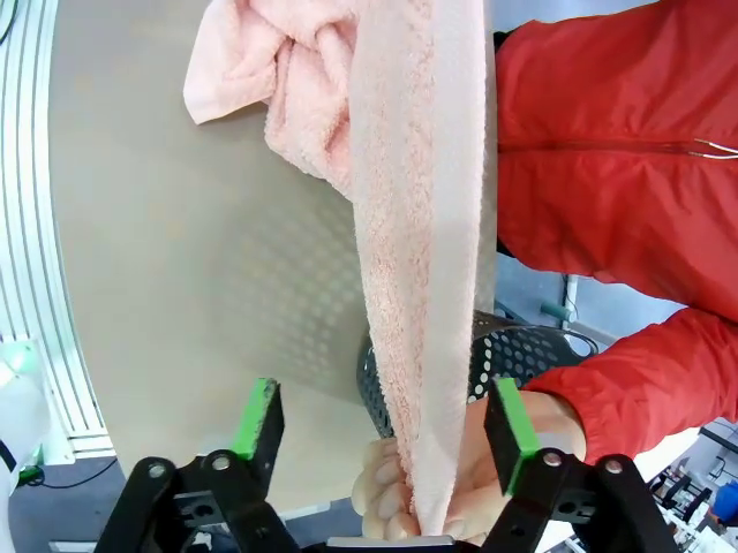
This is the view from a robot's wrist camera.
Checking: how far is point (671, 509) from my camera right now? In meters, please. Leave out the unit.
2.570
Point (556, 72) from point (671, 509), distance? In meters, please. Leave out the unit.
3.926
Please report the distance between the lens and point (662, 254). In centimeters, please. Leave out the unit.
37.0
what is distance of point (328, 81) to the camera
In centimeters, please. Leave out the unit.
40.6
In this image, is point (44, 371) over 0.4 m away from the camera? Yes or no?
Yes
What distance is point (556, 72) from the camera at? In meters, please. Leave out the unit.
0.445
